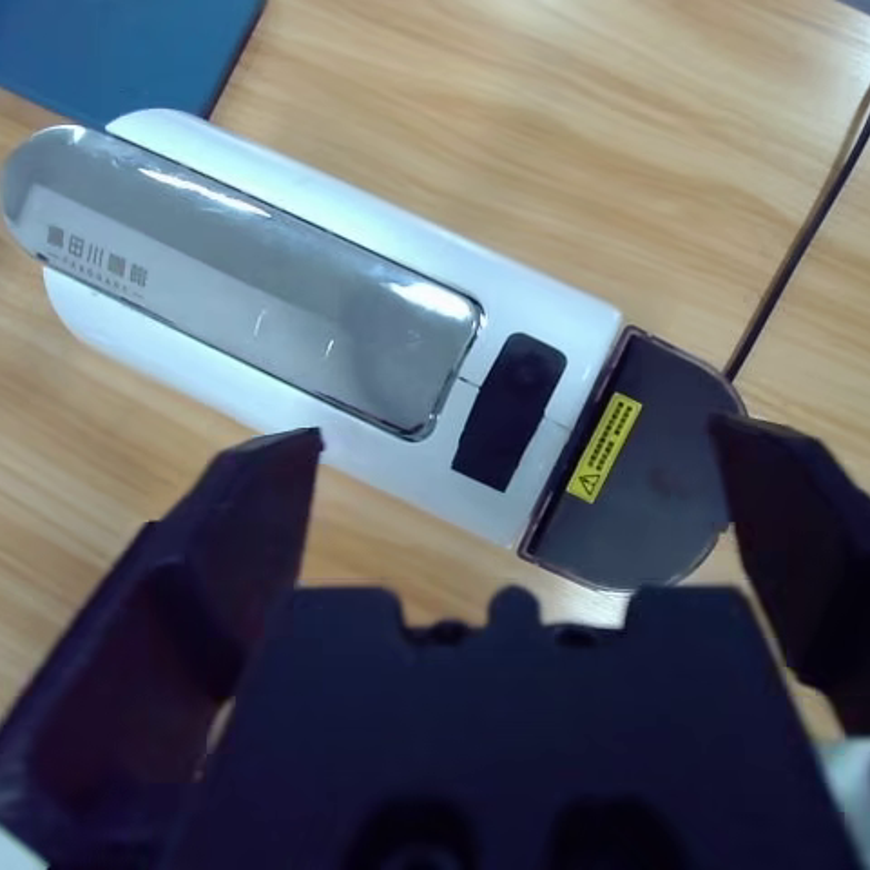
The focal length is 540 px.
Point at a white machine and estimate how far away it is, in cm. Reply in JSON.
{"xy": [216, 263], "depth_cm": 17.3}
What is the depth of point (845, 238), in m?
0.369
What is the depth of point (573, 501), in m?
0.218
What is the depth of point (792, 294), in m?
0.372
